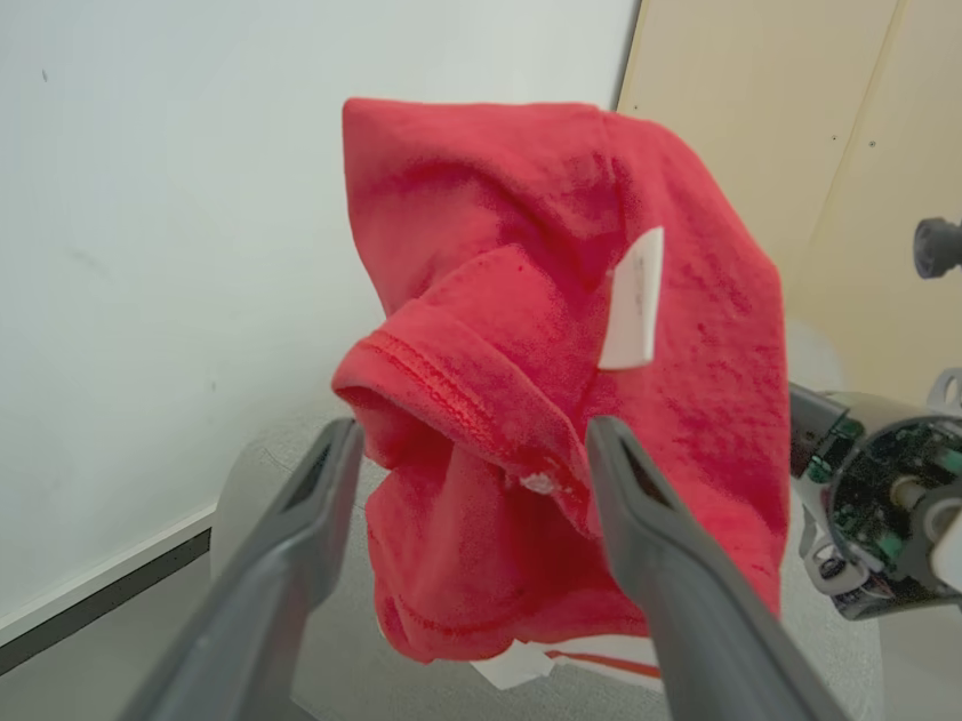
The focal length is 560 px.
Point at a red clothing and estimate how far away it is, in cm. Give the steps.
Location: (507, 195)
Opposite edges: (560, 104), (560, 639)
Size in pixels = 639 − 104 = 535 px
Actual size ≈ 14.4 cm
Distance = focal length × actual size ÷ size in pixels = 560 × 14.4 ÷ 535 = 15.1 cm
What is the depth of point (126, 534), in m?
0.679
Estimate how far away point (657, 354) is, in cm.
14.1
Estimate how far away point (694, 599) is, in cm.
7.0
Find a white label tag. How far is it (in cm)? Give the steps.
Location: (628, 341)
Opposite edges: (624, 368), (647, 231)
Size in pixels = √((647 − 624)² + (368 − 231)²) = 139 px
Actual size ≈ 3.5 cm
Distance = focal length × actual size ÷ size in pixels = 560 × 3.5 ÷ 139 = 14.1 cm
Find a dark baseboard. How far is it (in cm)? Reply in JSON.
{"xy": [55, 630], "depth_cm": 62.5}
